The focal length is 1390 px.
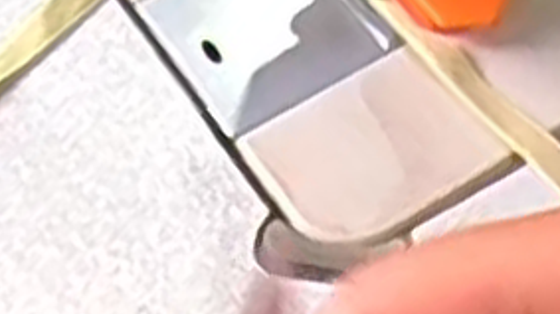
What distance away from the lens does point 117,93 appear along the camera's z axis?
0.42 meters

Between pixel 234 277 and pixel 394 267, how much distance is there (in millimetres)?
210

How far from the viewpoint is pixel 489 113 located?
39.8cm

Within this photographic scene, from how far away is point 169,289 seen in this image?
38.7 cm

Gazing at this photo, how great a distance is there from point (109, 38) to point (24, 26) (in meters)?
0.03

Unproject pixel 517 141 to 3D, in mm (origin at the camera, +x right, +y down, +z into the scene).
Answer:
(68, -4, 392)

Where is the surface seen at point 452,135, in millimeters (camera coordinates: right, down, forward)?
(50, -6, 399)

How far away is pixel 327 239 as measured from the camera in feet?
1.27

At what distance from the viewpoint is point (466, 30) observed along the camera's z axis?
0.41 metres

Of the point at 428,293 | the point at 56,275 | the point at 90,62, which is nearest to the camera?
the point at 428,293

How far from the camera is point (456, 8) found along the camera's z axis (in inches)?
16.29

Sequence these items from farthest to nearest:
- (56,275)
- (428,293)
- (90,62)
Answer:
1. (90,62)
2. (56,275)
3. (428,293)

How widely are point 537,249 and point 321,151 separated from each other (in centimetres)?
23.2

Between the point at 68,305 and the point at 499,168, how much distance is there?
12.5cm

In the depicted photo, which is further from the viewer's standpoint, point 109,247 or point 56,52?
point 56,52

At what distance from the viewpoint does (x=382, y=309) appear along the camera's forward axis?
17.8 cm

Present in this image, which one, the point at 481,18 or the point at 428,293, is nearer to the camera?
the point at 428,293

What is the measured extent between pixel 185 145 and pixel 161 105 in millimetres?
16

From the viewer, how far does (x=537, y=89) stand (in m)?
0.41

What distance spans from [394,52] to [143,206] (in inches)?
3.45

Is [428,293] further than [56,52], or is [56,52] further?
[56,52]

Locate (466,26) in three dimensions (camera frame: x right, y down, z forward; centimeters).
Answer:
(5.5, -3.9, 41.0)

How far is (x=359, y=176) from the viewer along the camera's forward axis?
399 millimetres
